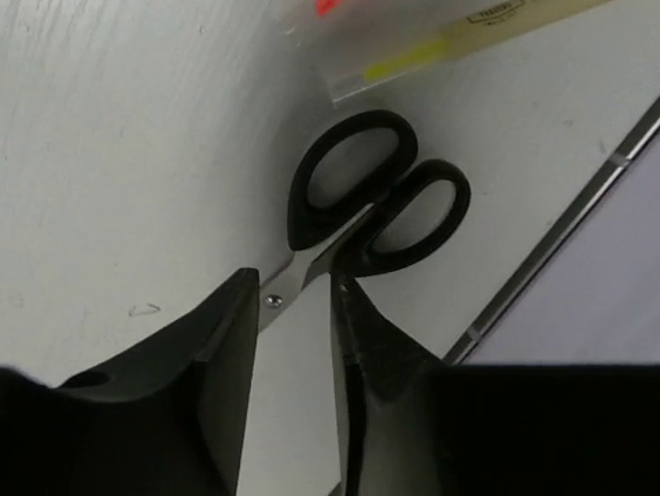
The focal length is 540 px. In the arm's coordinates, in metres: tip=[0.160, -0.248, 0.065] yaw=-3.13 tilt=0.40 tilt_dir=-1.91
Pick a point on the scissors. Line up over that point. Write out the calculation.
Scissors: at (336, 237)
Spot straight below the gripper: (277, 198)
Gap right in the picture ≈ 0.022 m
Gap up in the picture ≈ -0.015 m
Picture right, in the arm's axes = (cos(yaw), sin(yaw)) = (cos(-3.13), sin(-3.13)) = (-1.000, -0.012)
Picture up, in the arm's axes = (-sin(yaw), cos(yaw)) = (0.012, -1.000)
Move = gap right × picture right + gap up × picture up = 0.022 × (-1.000, -0.012) + (-0.015) × (0.012, -1.000) = (-0.022, 0.015) m
Target = tip + move = (0.160, -0.248) + (-0.022, 0.015) = (0.138, -0.233) m
Length of the move = √((-0.022)² + 0.015²) = 0.027 m
Lined up before moving (within 0.02 m)? 0.027 ≥ 0.02, so no
